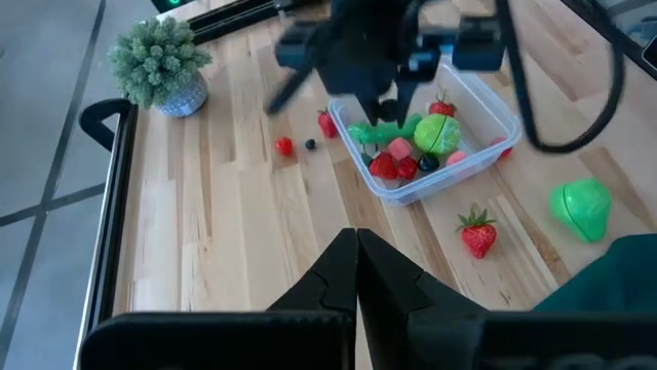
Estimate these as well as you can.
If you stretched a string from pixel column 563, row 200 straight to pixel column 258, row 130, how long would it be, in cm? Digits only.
40.3
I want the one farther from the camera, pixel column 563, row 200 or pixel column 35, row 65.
pixel column 35, row 65
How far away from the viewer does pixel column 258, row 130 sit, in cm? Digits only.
51.4
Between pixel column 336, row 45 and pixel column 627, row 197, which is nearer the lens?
pixel column 336, row 45
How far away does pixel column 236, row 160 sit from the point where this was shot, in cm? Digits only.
49.2
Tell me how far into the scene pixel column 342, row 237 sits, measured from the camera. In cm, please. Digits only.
9.6
